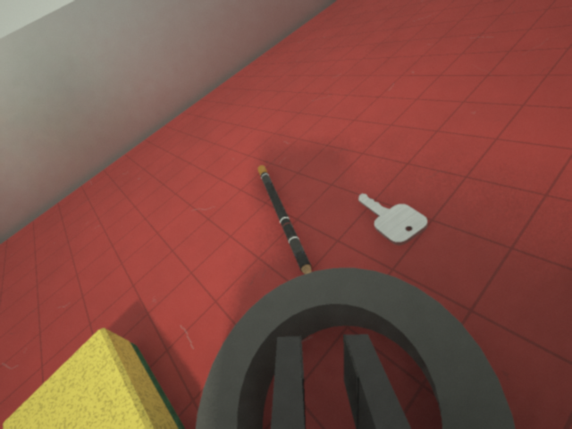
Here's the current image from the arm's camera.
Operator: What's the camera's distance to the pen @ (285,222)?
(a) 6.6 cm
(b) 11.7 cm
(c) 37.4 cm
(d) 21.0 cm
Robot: (d) 21.0 cm
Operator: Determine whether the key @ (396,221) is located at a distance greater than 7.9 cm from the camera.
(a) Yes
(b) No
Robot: (a) Yes
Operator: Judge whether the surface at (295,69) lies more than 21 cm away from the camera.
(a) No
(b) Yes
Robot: (b) Yes
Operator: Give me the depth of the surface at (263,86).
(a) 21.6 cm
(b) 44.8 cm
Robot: (b) 44.8 cm
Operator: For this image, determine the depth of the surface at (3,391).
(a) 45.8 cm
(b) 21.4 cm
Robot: (b) 21.4 cm
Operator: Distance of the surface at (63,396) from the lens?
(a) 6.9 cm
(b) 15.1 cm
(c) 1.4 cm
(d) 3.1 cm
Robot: (b) 15.1 cm
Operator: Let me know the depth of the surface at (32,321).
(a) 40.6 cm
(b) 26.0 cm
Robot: (b) 26.0 cm
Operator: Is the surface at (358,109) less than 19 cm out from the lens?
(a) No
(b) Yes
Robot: (a) No
